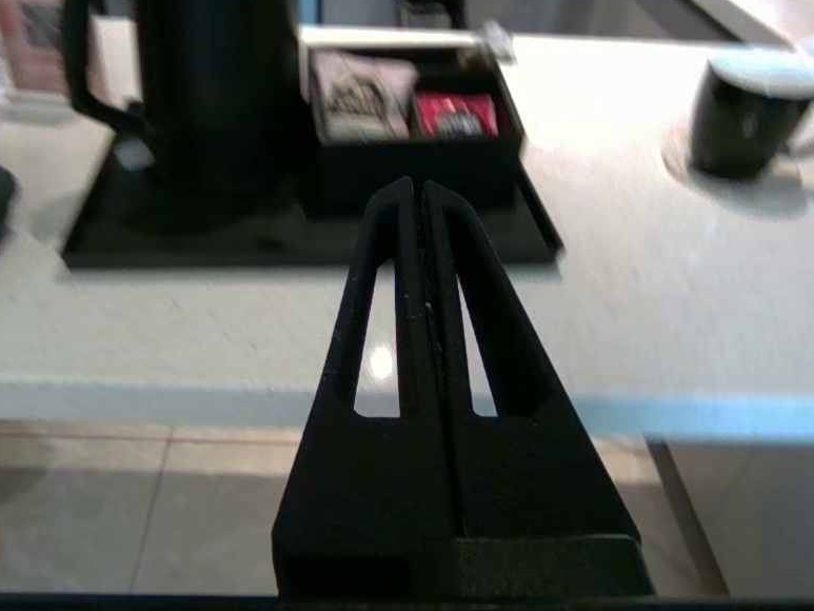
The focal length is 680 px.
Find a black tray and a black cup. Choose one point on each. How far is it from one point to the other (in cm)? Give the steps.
Black tray: pixel (144, 228), depth ≈ 51.4 cm
Black cup: pixel (762, 87), depth ≈ 56.1 cm
Gap across the image ≈ 50.9 cm
Depth gap = 56.1 − 51.4 = 4.7 cm
Total distance = √(gap across the image² + depth gap²) = √(50.9² + 4.7²) = 51.1 cm
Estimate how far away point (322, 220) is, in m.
0.54
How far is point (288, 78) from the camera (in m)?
0.54
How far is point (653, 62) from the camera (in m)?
0.81
